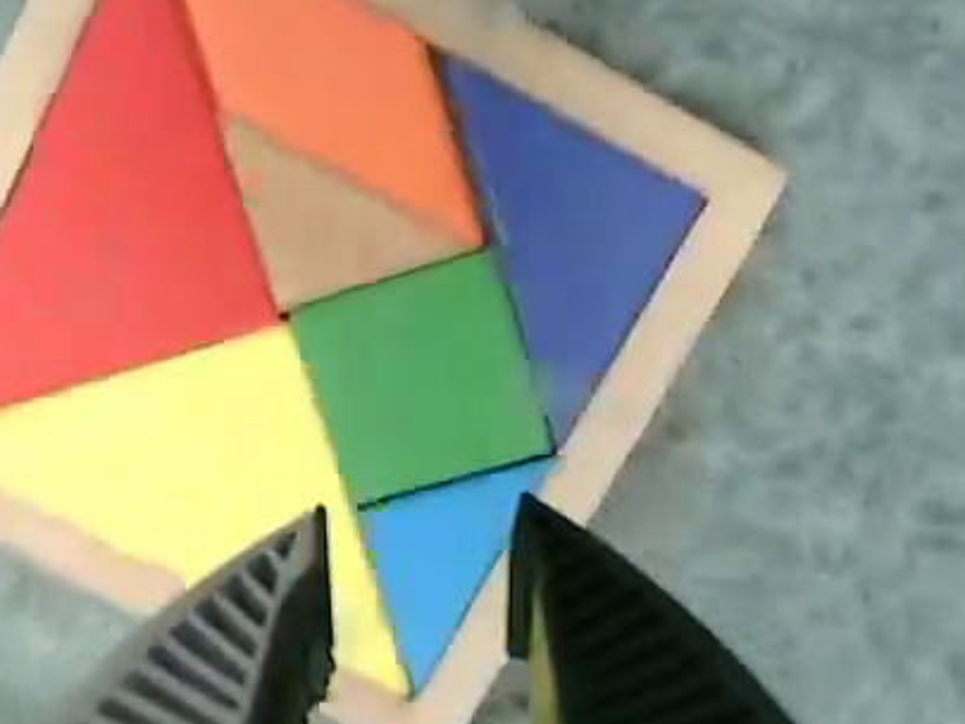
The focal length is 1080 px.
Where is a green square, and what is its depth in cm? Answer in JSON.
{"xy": [418, 375], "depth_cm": 16.7}
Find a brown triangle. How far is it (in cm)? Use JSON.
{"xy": [322, 232], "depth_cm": 16.3}
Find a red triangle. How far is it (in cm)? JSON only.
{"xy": [98, 232], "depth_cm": 16.4}
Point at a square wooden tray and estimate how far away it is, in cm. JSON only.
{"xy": [720, 220], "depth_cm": 16.1}
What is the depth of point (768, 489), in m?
0.179
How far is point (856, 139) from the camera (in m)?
0.166
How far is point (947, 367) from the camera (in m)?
0.175
